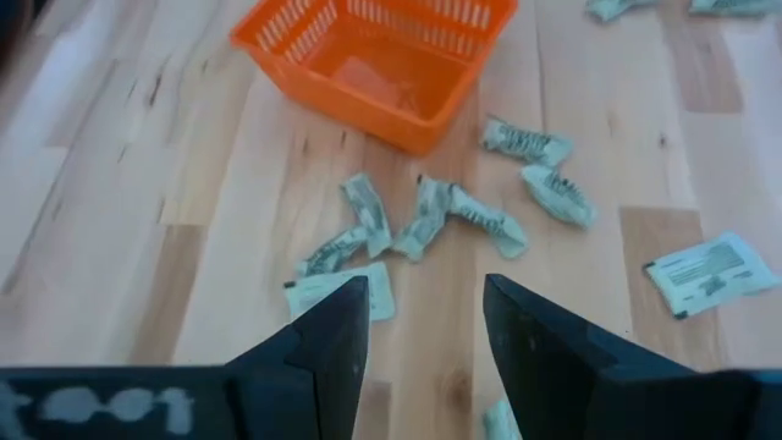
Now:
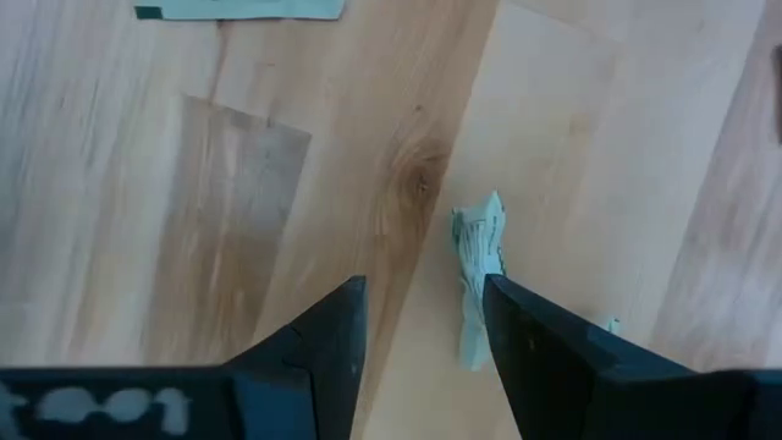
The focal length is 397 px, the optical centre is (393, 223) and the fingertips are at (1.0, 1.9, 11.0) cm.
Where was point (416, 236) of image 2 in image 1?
[463, 430]
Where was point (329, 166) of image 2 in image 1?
[404, 399]
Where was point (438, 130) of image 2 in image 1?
[461, 363]
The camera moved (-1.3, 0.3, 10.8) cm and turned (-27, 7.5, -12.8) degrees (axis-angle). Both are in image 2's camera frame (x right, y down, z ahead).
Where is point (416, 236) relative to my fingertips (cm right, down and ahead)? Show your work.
Match in image 1: (463, 430)
Lens distortion: small
Without the rotation = (463, 430) rotated by (27, -7.5, 12.8) degrees = (383, 230)
Disparity in x = 383 − 416 = -33 px
Pixels from centre = 383 − 393 = -10 px
Depth = (focal length × move right − pixels from centre × move ahead) ÷ disparity = (397 × (-1.3) − (-10) × 10.8) ÷ (-33) = (-516.1 − (-108)) ÷ (-33) = -408.1 ÷ (-33) = 12.4 cm
Right of the camera = (x − centre x) × depth ÷ focal length = (416 − 393) × 12.4 ÷ 397 = 0.7 cm
Down from the camera = (y − centre y) × depth ÷ focal length = (236 − 223) × 12.4 ÷ 397 = 0.4 cm
From the fingertips = (right, down, depth) − fingertips = (0.7, 0.4, 12.4) − (1.0, 1.9, 11.0) = (-0.3, -1.5, 1.4) cm
Would the fingertips close on that exact spot? no
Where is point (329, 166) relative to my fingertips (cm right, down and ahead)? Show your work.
Match in image 1: (404, 399)
Lens distortion: small, but there's too little parallax to triangulate reliably
Depth by eye ≈ 12.4 cm
Right of the camera = (x − centre x) × depth ÷ focal length = (329 − 393) × 12.4 ÷ 397 = -2.0 cm
Down from the camera = (y − centre y) × depth ÷ focal length = (166 − 223) × 12.4 ÷ 397 = -1.8 cm
From the fingertips = (right, down, depth) − fingertips = (-2.0, -1.8, 12.4) − (1.0, 1.9, 11.0) = (-3.0, -3.7, 1.4) cm
Would the fingertips close on that exact spot? no
